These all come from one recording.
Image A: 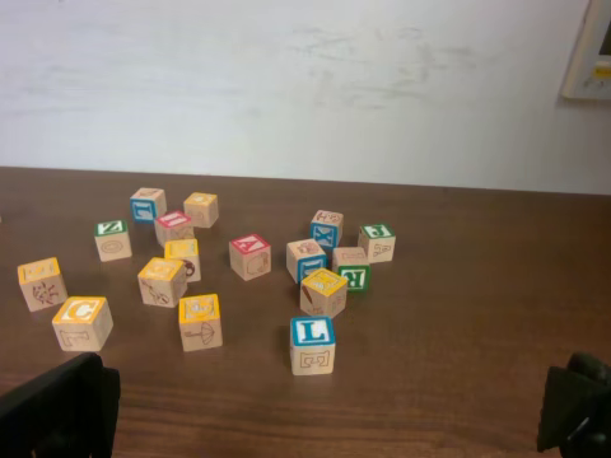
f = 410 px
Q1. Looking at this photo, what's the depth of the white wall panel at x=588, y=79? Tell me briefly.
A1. Around 54.5 cm.

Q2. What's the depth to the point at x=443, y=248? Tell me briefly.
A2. Maybe 47.7 cm.

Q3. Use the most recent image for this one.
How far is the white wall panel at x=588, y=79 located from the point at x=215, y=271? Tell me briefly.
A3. I'd say 54.5 cm.

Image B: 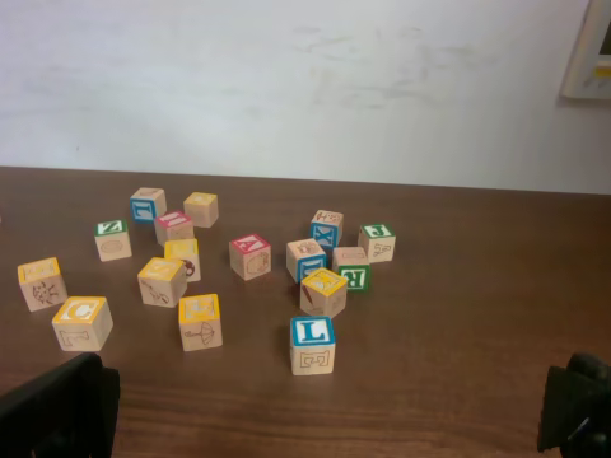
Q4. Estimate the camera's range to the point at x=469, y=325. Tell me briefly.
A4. 36.4 cm.

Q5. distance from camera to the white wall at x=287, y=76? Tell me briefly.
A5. 56.4 cm.

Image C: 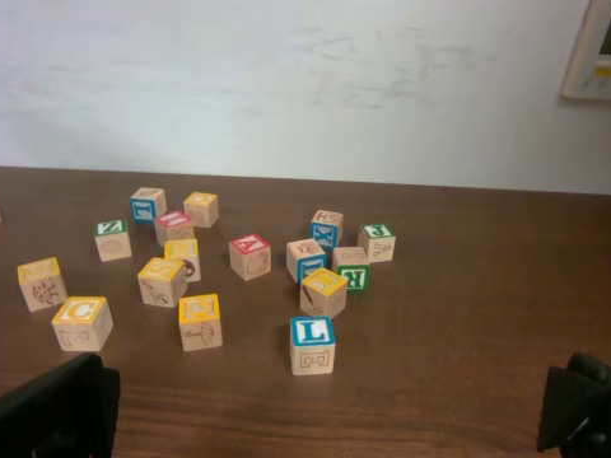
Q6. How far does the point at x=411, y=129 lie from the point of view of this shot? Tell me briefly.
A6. 59.6 cm or so.

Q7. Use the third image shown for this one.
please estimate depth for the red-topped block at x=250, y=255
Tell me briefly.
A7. Looks like 40.1 cm.

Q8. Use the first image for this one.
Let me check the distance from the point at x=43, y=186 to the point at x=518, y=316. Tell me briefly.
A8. It comes to 62.5 cm.

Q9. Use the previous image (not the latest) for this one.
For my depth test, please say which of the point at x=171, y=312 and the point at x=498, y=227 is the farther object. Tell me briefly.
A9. The point at x=498, y=227 is more distant.

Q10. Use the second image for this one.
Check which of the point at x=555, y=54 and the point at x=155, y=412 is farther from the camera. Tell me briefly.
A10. Looks like the point at x=555, y=54.

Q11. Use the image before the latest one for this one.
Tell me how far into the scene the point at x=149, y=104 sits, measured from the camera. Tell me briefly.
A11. The point at x=149, y=104 sits about 59.0 cm away.

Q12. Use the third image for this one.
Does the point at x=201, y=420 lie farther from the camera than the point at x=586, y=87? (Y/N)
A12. N

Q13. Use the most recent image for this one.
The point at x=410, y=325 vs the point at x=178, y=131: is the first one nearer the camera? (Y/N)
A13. Y

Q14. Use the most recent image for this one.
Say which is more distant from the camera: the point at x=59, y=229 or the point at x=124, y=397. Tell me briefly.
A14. It would be the point at x=59, y=229.

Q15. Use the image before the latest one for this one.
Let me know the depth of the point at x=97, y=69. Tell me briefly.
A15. About 56.7 cm.

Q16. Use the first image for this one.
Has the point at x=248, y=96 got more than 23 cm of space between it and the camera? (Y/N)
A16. Y

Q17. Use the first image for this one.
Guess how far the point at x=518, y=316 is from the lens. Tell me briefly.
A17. 37.7 cm from the camera.

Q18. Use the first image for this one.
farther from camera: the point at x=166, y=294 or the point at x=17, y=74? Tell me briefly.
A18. It's the point at x=17, y=74.

